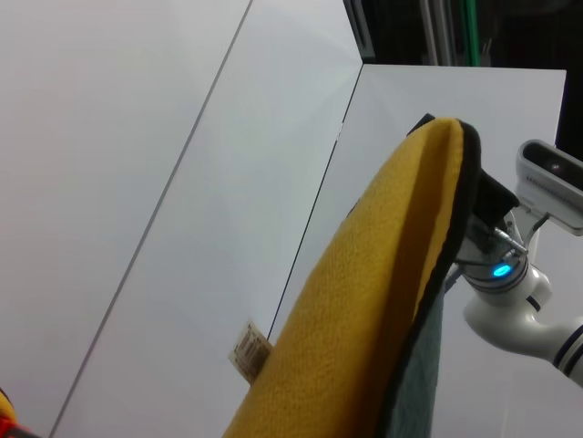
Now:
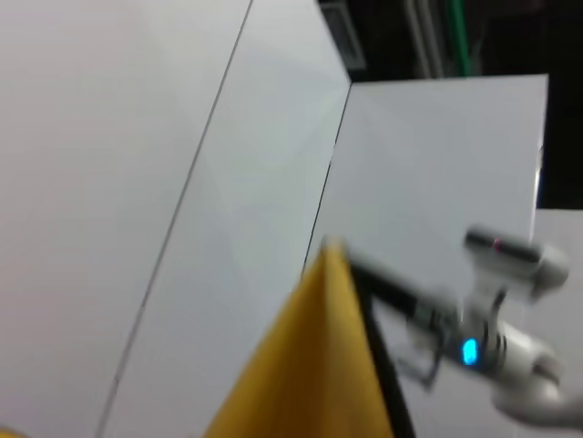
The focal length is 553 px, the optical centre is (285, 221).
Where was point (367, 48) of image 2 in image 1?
[378, 36]
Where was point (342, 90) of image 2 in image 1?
[354, 69]
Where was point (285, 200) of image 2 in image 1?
[287, 175]
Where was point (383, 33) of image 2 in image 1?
[395, 22]
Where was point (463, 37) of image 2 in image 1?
[475, 33]
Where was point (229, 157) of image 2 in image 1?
[233, 122]
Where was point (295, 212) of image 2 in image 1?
[296, 188]
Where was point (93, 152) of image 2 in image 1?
[90, 98]
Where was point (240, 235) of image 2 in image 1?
[238, 206]
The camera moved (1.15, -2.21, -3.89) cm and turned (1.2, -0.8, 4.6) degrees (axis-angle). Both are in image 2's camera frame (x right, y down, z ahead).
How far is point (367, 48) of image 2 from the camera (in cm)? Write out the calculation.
Match in image 1: (378, 36)
Lens distortion: small
Without the rotation = (378, 36) rotated by (-1.2, 0.8, -4.6) degrees = (371, 41)
Disparity in y = 41 - 48 = -7 px, too small to triangulate
Depth by eye ≈ 327.6 cm
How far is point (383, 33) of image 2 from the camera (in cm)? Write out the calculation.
Match in image 1: (395, 22)
Lens distortion: small
Without the rotation = (395, 22) rotated by (-1.2, 0.8, -4.6) degrees = (386, 26)
Disparity in y = 26 - 33 = -7 px, too small to triangulate
Depth by eye ≈ 315.2 cm
